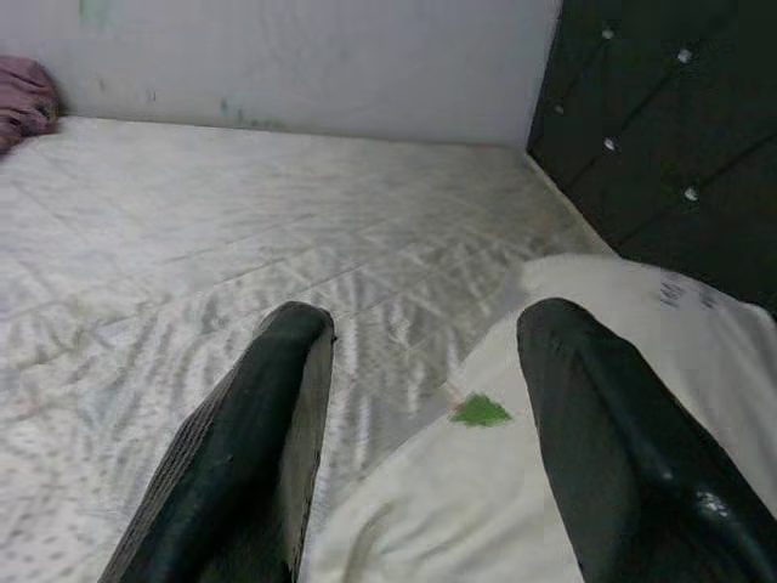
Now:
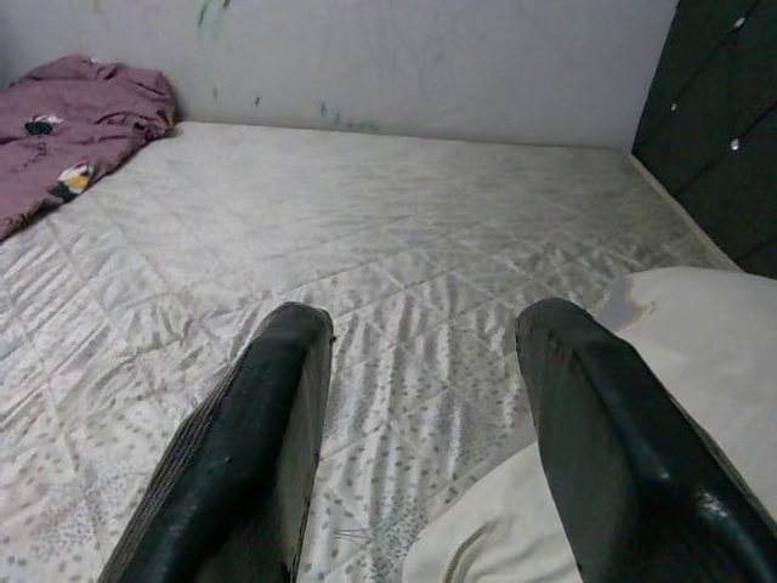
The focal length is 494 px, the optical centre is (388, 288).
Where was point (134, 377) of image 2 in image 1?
[13, 395]
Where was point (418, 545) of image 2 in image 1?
[325, 532]
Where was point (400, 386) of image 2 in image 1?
hidden
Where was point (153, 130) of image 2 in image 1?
[31, 125]
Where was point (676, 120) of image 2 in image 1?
[562, 121]
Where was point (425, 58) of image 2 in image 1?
[328, 57]
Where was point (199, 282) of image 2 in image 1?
[90, 289]
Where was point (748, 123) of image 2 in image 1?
[620, 123]
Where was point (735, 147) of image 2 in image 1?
[608, 145]
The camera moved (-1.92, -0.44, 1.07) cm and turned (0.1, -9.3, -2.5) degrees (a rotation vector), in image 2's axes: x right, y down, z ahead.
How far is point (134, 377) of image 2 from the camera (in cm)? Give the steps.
Match in image 1: (13, 395)
Lens distortion: small
With the camera's turn undone = (13, 395) rotated by (-0.1, 9.3, 2.5) degrees = (123, 372)
Disparity in x = 123 - 134 = -11 px
Pixels from centre = 123 - 388 = -265 px
Depth = (focal length * move right - pixels from centre * move ahead) / disparity = (494 * (-1.92) - (-265) * 1.07) / (-11) = (-948.48 - (-283.55)) / (-11) = -664.93 / (-11) = 60.4 cm
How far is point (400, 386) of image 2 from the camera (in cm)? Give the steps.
Match in image 1: hidden, so can't triangulate
Estimated depth ≈ 60.5 cm
